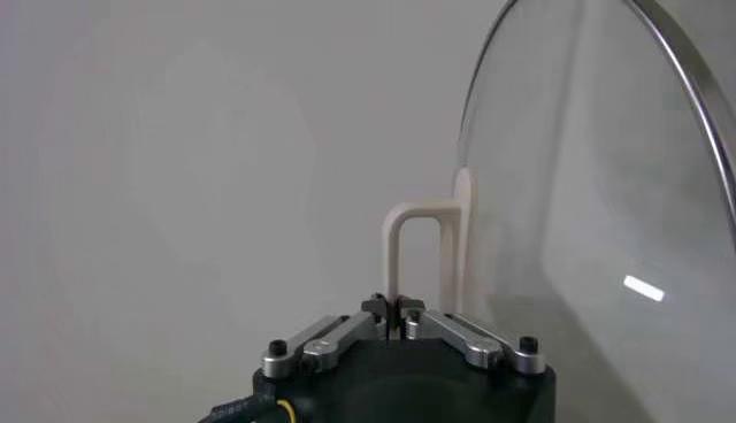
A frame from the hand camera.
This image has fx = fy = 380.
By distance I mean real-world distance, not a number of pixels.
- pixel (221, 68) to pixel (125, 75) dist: 0.14 m
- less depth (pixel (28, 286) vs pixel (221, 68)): pixel (221, 68)
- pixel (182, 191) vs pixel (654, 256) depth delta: 0.28 m
